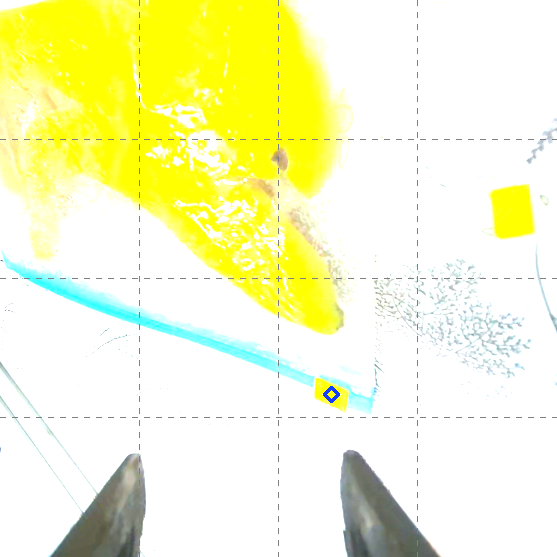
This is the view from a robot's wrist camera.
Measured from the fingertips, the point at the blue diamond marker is six centimetres away.
